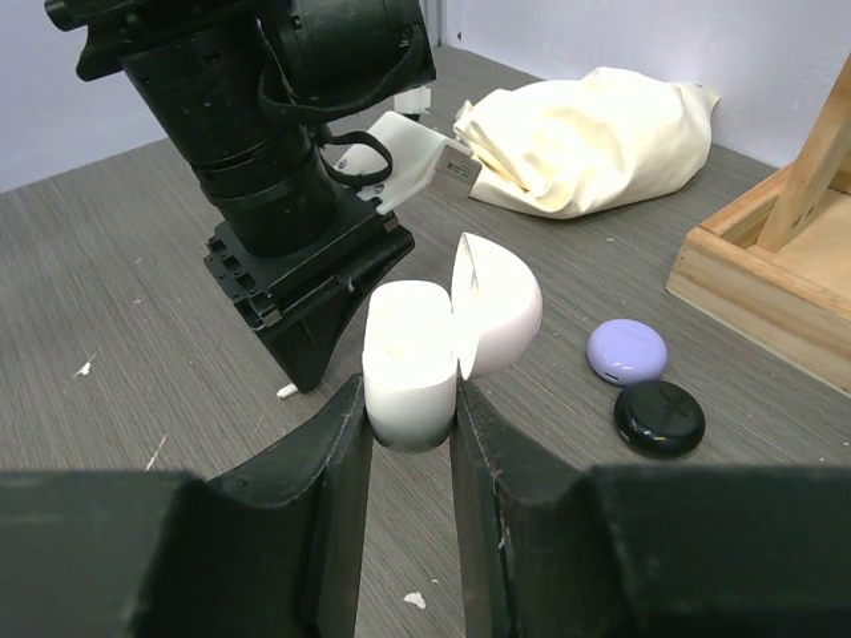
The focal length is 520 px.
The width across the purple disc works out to 4.8 cm.
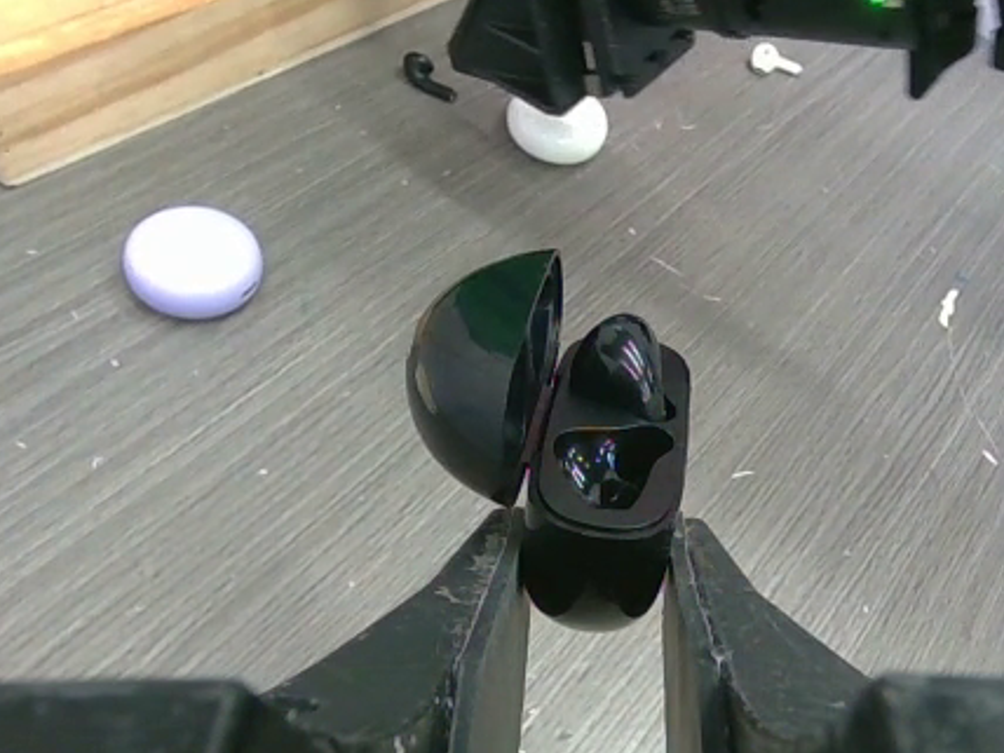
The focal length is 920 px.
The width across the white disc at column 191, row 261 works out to 4.8 cm.
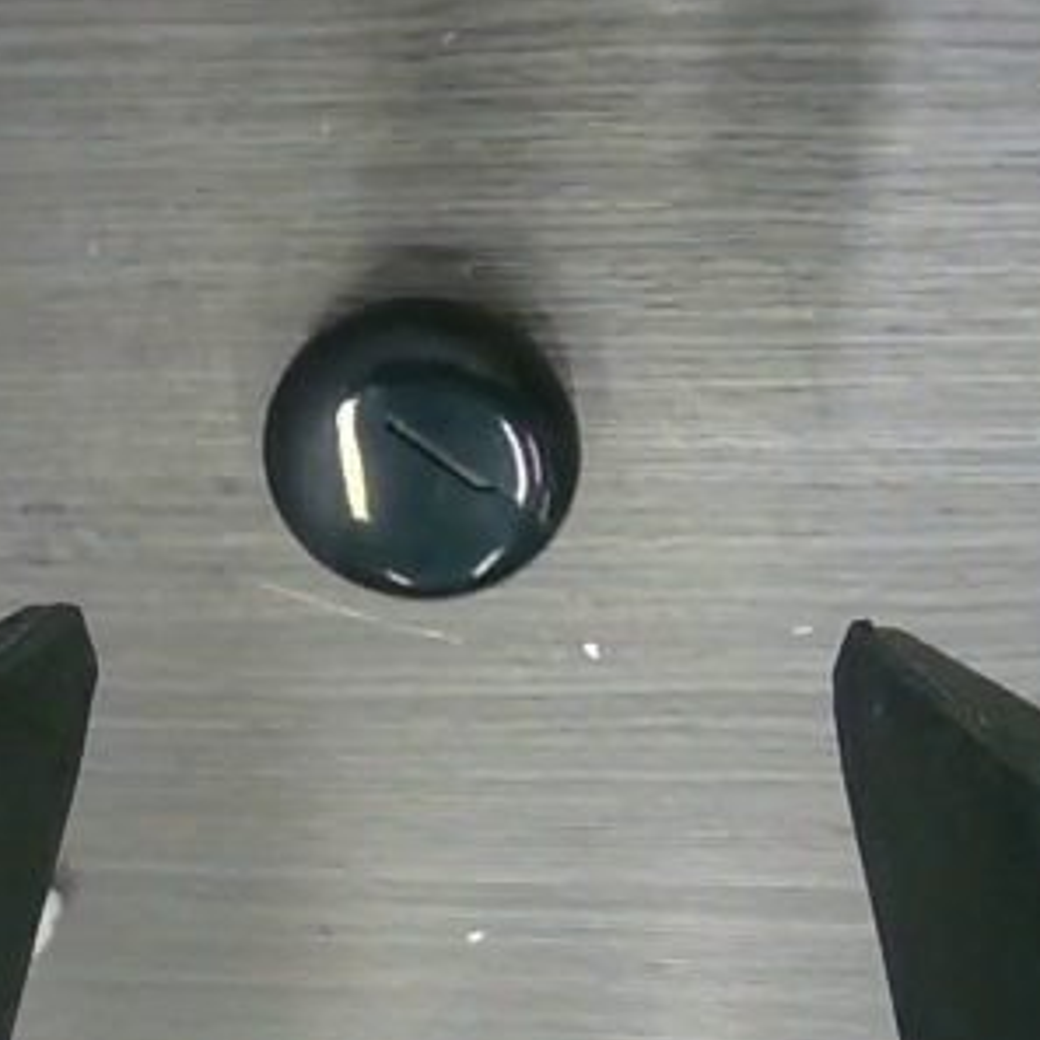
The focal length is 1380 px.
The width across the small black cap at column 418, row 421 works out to 4.7 cm.
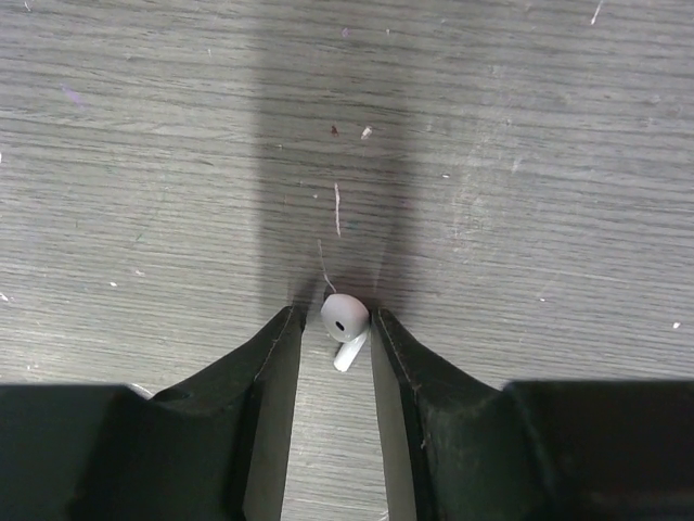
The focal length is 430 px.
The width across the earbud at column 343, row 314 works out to 1.5 cm.
